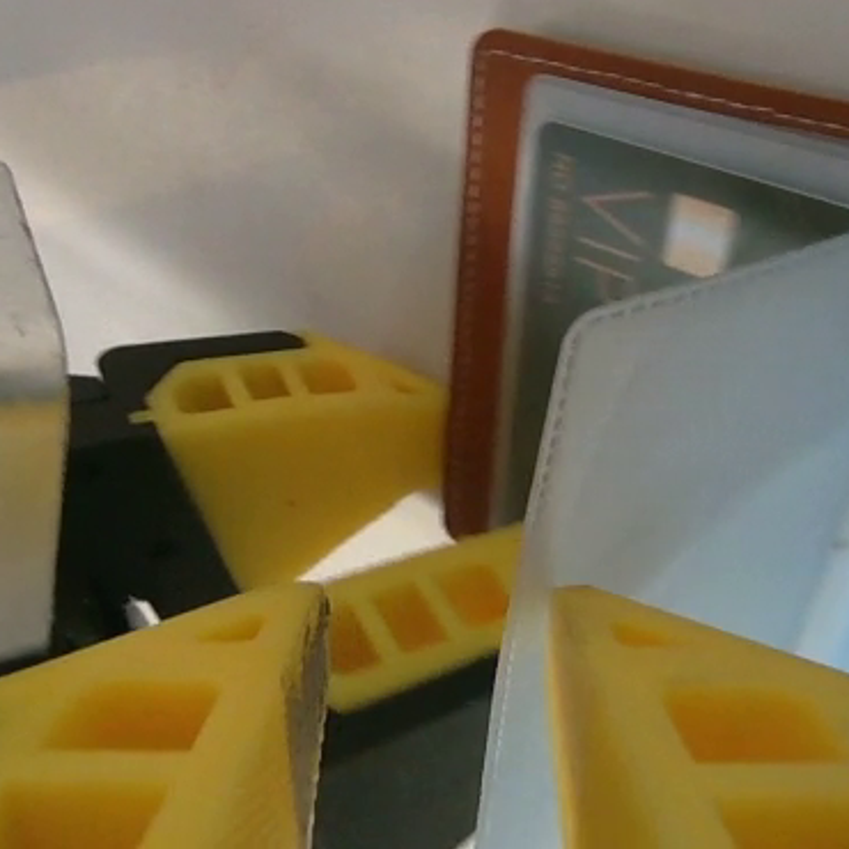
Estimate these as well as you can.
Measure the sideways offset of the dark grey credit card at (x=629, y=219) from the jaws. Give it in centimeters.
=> For the dark grey credit card at (x=629, y=219): 2.8 centimeters to the right.
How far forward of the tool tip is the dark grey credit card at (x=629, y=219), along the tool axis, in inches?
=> It's 2.2 inches.
